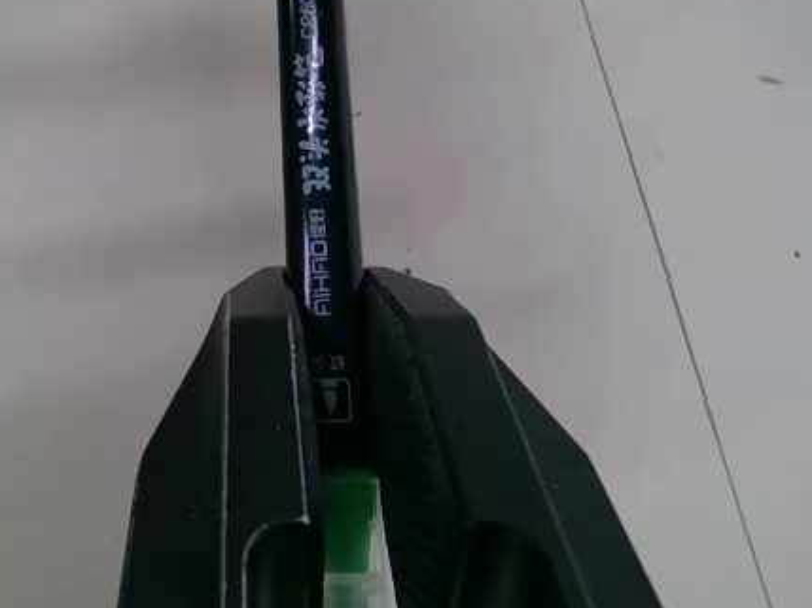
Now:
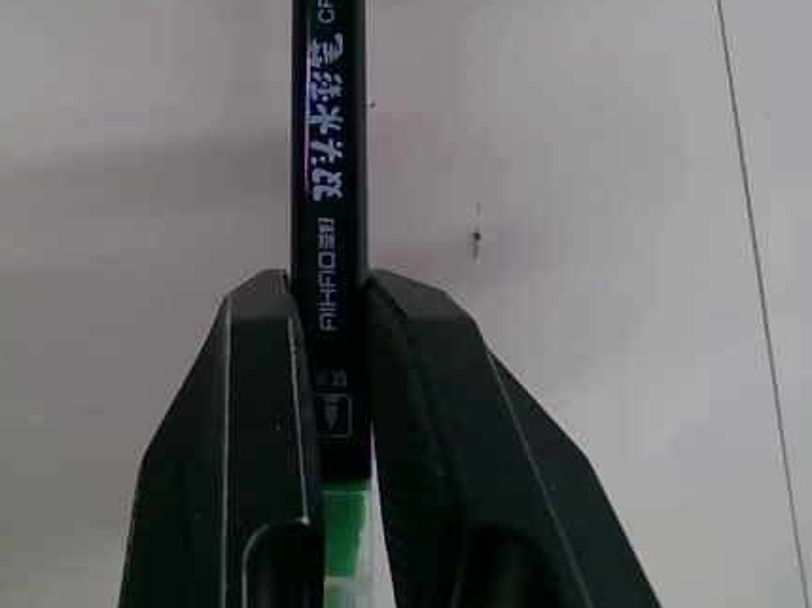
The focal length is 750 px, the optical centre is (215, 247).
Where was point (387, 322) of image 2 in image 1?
on the gripper
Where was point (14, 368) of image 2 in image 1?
[43, 398]
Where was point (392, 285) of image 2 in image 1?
on the gripper
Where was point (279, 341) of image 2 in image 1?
on the gripper
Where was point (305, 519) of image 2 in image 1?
on the gripper
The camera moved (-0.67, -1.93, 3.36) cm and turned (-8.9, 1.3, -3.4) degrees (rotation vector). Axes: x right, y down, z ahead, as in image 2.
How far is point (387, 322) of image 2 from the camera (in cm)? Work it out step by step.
Match in image 1: it moves with the camera, so can't triangulate
Estimated depth ≈ 8.2 cm
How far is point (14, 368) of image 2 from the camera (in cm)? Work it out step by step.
Match in image 1: (43, 398)
Lens distortion: small
With the camera's turn undone = (43, 398) rotated by (8.9, -1.3, 3.4) degrees = (23, 269)
Parallax in y = 269 - 368 = -99 px
Pixels from centre = 269 - 247 = 22 px
Depth = (focal length * move down - pixels from centre * move ahead) / parallax = (750 * (-1.93) - 22 * 3.36) / (-99) = (-1447.5 - 73.92) / (-99) = -1521.42 / (-99) = 15.4 cm
